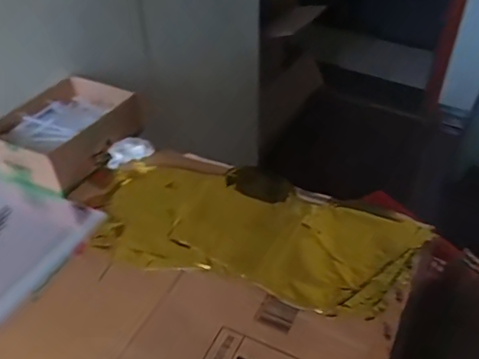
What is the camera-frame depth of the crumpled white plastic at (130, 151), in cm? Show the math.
Opposite edges: (106, 165), (154, 147)
True span across the line of sight ≈ 7.5 cm
Span in pixels = √((154 - 106)² + (165 - 147)²) = 51 px
Focal length ≈ 500 px
Depth = focal length × true span / span in pixels = 500 × 7.5 / 51 = 73.5 cm
